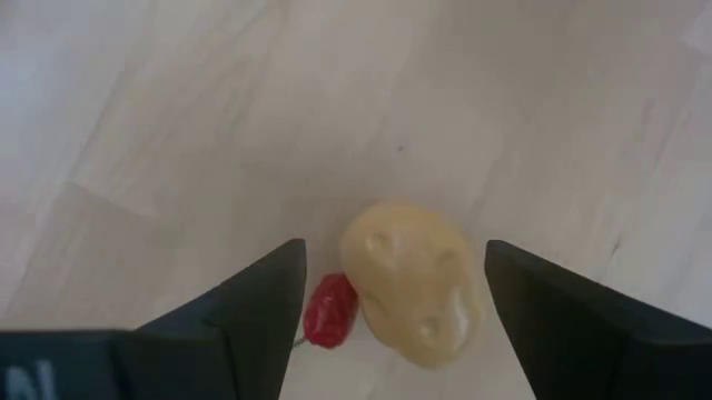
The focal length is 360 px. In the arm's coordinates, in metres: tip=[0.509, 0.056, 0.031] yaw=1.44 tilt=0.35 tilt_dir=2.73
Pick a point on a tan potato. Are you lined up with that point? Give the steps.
Tan potato: pixel (414, 285)
Going straight down, the gripper lands at: (387, 256)
Offset right in the image ≈ 0.008 m
Offset up in the image ≈ -0.008 m
Image right, in the arm's axes = (cos(yaw), sin(yaw)) = (cos(1.44), sin(1.44)) = (0.130, 0.991)
Image up, in the arm's axes = (-sin(yaw), cos(yaw)) = (-0.991, 0.130)
Move = offset right × image right + offset up × image up = 0.008 × (0.130, 0.991) + (-0.008) × (-0.991, 0.130) = (0.009, 0.007) m
New position = tip + move = (0.509, 0.056) + (0.009, 0.007) = (0.518, 0.063) m
Distance to move = √(0.009² + 0.007²) = 0.011 m
Lined up (within 0.02 m)? 0.011 < 0.02, so yes
